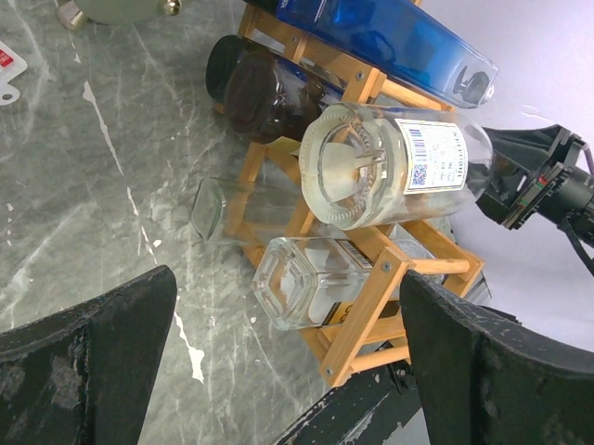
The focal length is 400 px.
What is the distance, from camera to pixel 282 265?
326mm

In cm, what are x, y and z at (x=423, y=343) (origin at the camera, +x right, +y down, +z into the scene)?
(3.7, 3.6, 11.7)

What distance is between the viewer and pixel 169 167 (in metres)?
0.441

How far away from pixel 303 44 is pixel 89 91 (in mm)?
218

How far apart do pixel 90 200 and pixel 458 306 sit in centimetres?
36.8

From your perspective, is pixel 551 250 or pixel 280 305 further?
pixel 551 250

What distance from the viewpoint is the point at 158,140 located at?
43.9cm

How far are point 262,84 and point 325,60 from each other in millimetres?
76

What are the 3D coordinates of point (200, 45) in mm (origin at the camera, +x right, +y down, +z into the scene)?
(-120, -222, 504)

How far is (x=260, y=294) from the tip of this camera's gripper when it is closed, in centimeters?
20.1

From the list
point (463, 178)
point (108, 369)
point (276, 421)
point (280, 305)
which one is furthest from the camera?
point (276, 421)

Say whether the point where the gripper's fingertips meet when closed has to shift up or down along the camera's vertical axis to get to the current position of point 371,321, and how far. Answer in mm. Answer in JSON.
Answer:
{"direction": "down", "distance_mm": 56}

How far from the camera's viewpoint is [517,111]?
2.370 ft

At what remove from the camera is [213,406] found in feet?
1.360

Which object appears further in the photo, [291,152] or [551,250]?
[551,250]

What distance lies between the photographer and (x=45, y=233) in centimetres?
35.0

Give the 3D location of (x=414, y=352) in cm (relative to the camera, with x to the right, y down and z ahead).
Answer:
(3.8, 4.2, 12.7)

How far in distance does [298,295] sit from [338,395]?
0.922 feet

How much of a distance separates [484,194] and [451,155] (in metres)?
0.142

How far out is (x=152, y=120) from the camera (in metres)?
0.440

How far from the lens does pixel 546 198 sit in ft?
1.223

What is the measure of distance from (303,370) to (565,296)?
571mm

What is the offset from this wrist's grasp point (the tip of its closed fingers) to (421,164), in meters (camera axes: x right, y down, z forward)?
(0.085, -0.056, 0.111)

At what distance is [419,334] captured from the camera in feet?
0.398

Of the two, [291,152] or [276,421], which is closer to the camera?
[291,152]

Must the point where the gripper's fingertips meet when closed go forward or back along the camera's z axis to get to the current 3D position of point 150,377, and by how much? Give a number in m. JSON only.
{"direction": "back", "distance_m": 0.024}

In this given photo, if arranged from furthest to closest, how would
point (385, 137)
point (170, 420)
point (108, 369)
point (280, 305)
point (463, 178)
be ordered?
point (170, 420) > point (280, 305) > point (463, 178) > point (385, 137) > point (108, 369)
